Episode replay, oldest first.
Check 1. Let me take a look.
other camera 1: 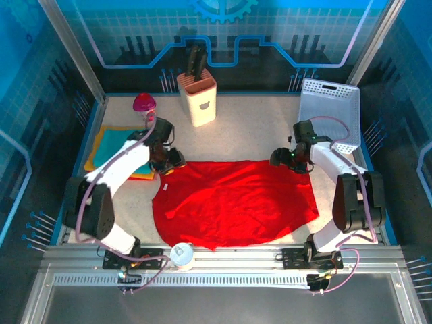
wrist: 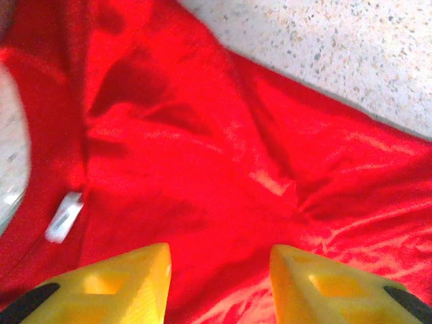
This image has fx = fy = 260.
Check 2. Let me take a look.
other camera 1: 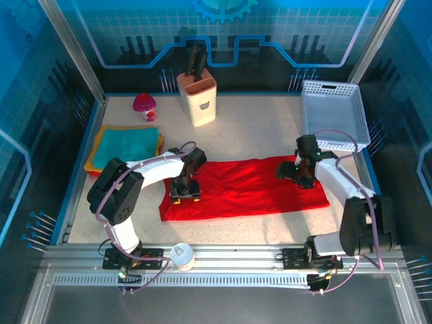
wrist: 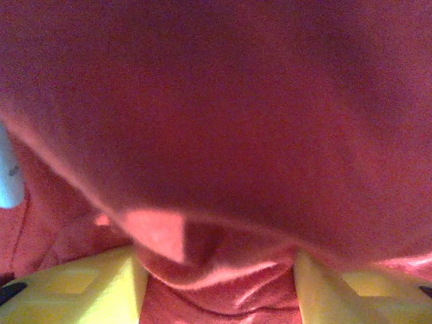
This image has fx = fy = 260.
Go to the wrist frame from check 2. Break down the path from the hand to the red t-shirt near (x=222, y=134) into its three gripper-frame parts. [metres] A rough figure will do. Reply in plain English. Seen from the gripper's frame, the fingertips reach the red t-shirt near (x=222, y=134) by moving 0.00 m right, 0.05 m up and 0.00 m back.
